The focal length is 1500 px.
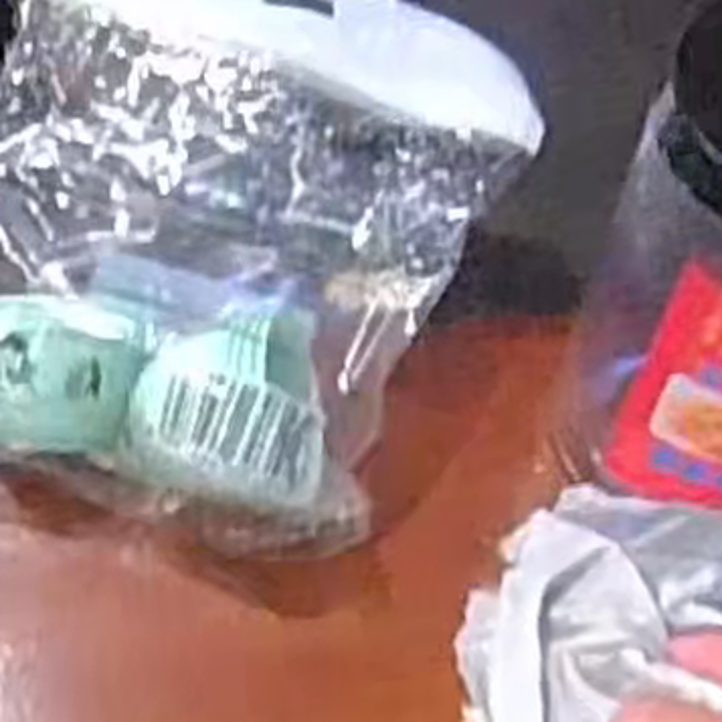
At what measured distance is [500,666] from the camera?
42.3 centimetres

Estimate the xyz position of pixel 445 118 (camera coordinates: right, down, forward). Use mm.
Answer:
(27, -78, 480)

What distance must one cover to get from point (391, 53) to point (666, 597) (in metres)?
0.188

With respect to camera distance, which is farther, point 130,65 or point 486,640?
point 130,65

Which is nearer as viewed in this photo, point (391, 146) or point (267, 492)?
point (267, 492)

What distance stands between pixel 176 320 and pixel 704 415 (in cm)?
14.8

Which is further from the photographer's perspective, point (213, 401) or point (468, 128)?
point (468, 128)

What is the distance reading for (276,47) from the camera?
484mm

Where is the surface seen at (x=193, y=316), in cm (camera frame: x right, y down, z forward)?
(-4.9, -1.3, 43.5)

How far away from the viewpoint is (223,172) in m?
0.477

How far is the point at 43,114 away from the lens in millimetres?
478

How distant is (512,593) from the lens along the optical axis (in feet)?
1.429

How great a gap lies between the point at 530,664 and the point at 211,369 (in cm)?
11.8

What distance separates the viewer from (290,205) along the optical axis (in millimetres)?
476

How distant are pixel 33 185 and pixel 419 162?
0.124 m

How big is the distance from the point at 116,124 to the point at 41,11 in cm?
4.8

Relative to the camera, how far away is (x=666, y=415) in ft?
1.385

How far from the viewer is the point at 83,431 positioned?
429mm

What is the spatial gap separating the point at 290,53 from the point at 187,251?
3.21 inches

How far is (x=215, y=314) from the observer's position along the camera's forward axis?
17.14 inches

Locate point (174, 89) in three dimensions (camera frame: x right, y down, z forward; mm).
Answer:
(-60, -88, 480)
